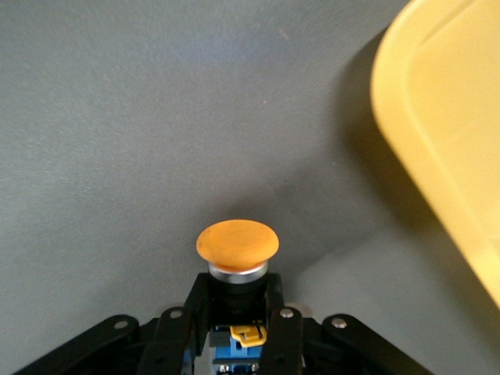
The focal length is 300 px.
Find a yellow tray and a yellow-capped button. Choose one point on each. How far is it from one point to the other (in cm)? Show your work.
Yellow tray: pixel (445, 140), depth ≈ 16.4 cm
Yellow-capped button: pixel (237, 243), depth ≈ 13.9 cm
Gap in the image plane ≈ 12.4 cm
Depth gap = 16.4 - 13.9 = 2.5 cm
Total distance = √(gap in the image plane² + depth gap²) = √(12.4² + 2.5²) = 12.6 cm
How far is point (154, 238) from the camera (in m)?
0.168
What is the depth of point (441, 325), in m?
0.210
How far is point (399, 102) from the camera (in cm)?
12.4
